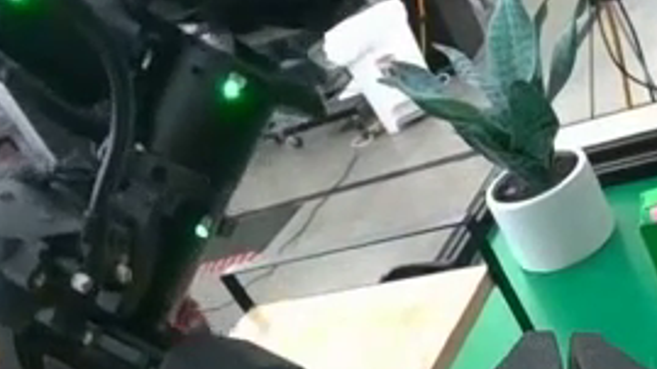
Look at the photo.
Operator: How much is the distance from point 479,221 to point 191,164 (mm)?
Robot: 511
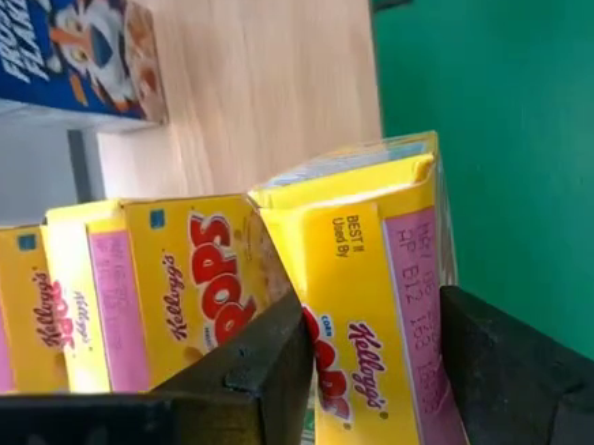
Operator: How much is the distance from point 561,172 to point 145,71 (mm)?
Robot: 303
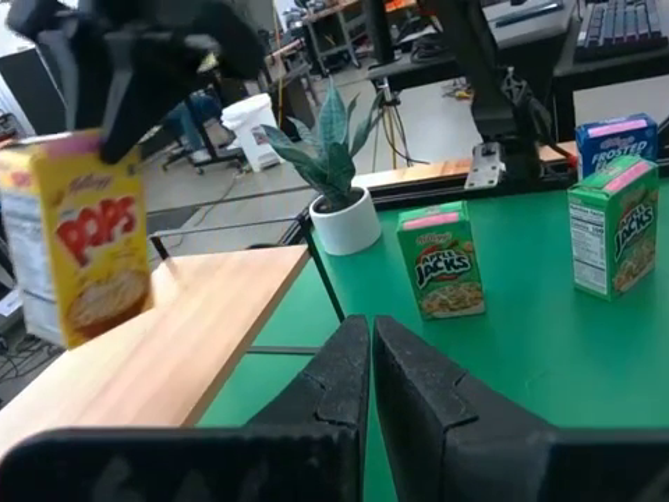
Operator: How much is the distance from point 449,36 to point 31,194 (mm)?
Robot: 490
